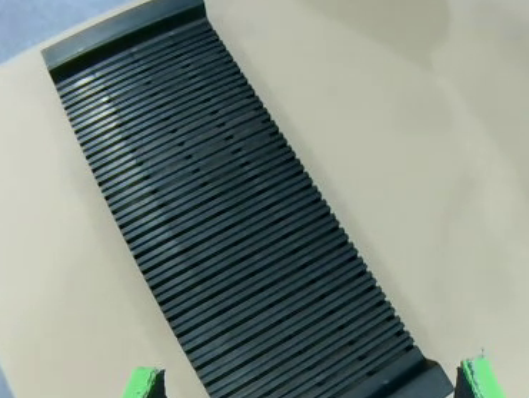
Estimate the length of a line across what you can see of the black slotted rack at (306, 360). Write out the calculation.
True size ≈ 17.6 cm
Edge pixels: (149, 287), (312, 184)
Apparent size = √((312 − 149)² + (287 − 184)²) = 193 px
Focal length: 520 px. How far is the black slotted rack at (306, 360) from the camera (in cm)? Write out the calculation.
Depth = focal length × true size ÷ apparent size = 520 × 17.6 ÷ 193 = 47.4 cm
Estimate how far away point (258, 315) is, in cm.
43.8
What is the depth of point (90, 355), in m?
0.423
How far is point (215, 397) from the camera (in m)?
0.413
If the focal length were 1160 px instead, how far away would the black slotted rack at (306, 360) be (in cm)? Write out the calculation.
Depth = focal length × true size ÷ apparent size = 1160 × 17.6 ÷ 193 = 105.8 cm
